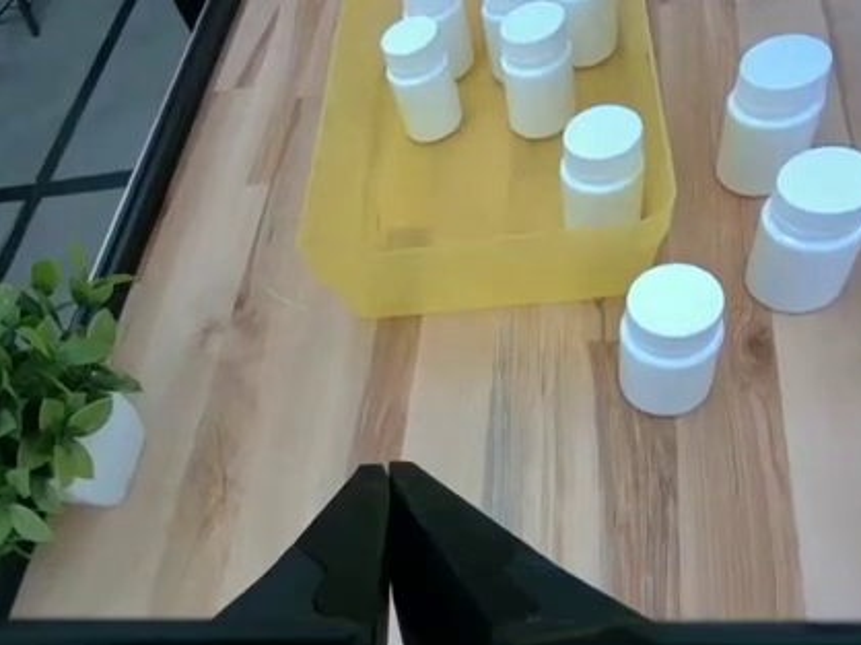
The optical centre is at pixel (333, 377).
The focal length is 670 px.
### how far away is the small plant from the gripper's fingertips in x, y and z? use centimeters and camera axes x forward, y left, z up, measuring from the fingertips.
20.9, 16.9, 1.6

